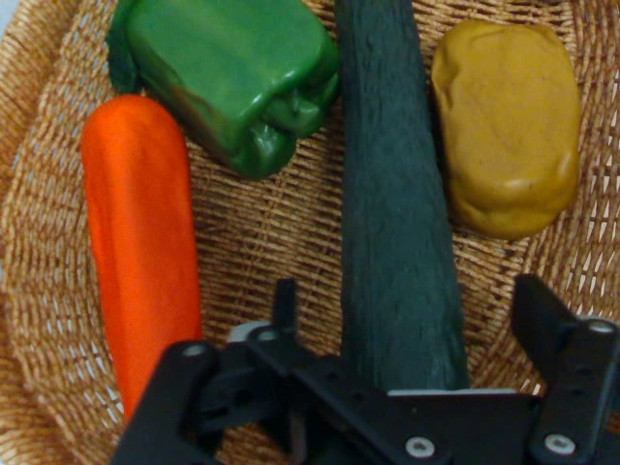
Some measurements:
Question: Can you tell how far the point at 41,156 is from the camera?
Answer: Roughly 24.8 cm.

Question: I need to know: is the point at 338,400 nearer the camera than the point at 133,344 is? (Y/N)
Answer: Y.

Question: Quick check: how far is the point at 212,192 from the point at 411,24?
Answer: Roughly 11.1 cm.

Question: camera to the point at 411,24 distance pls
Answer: Roughly 22.6 cm.

